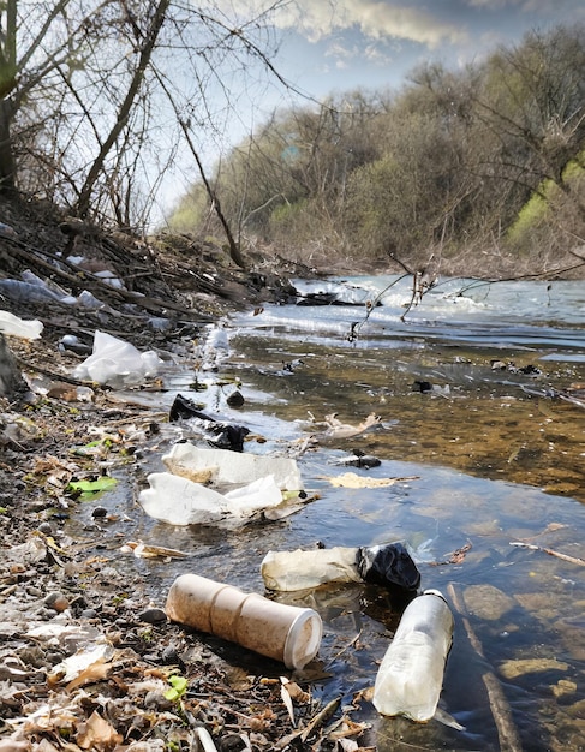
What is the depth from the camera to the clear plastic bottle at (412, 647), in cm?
120.3
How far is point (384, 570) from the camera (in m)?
1.546
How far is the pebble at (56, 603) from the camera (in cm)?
135.0
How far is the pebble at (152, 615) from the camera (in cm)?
137.1
